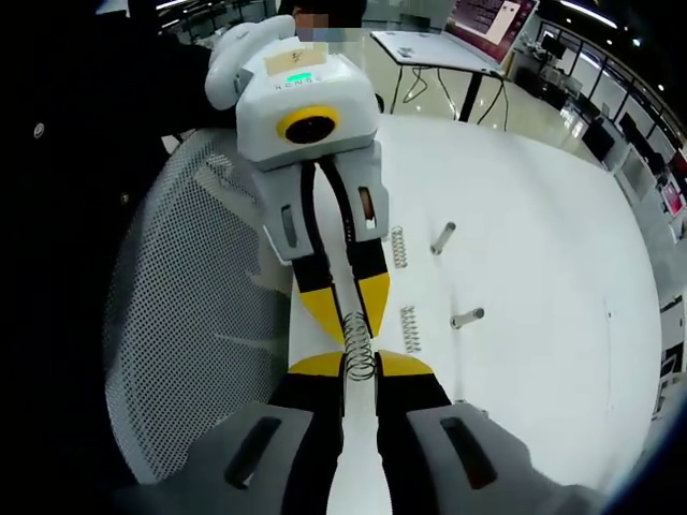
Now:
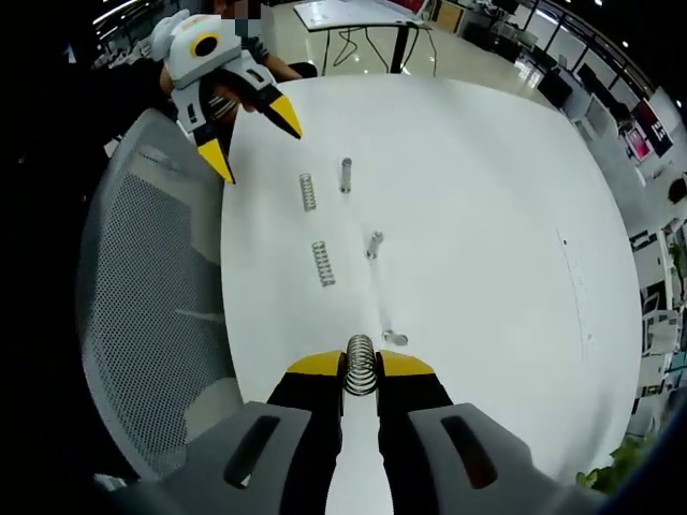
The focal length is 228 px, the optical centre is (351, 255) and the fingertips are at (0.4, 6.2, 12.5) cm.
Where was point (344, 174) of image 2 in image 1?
[442, 236]
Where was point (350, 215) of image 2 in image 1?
[440, 279]
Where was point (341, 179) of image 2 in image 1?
[436, 239]
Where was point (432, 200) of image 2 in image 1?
[513, 272]
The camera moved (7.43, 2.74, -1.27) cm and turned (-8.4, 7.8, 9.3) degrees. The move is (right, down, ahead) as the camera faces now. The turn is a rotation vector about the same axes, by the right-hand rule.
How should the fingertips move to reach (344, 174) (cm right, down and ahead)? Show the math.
In image 1: (442, 236)
Lens distortion: too large to triangulate
Estimated depth ≈ 26.2 cm
Right of the camera ≈ -1.0 cm
Down from the camera ≈ -9.8 cm
Offset = (right, down, depth) - fingertips = (-1.0, -9.8, 26.2) - (0.4, 6.2, 12.5) = (-1.4, -16.0, 13.7) cm
Between the fingers? no
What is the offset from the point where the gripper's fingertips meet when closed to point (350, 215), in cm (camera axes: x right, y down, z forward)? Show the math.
In image 1: (440, 279)
Lens distortion: too large to triangulate
Estimated depth ≈ 28.9 cm
Right of the camera = (x - centre x) × depth / focal length = (350 - 351) × 28.9 / 228 = -0.1 cm
Down from the camera = (y - centre y) × depth / focal length = (215 - 255) × 28.9 / 228 = -5.1 cm
Offset = (right, down, depth) - fingertips = (-0.1, -5.1, 28.9) - (0.4, 6.2, 12.5) = (-0.5, -11.3, 16.4) cm
Between the fingers? no
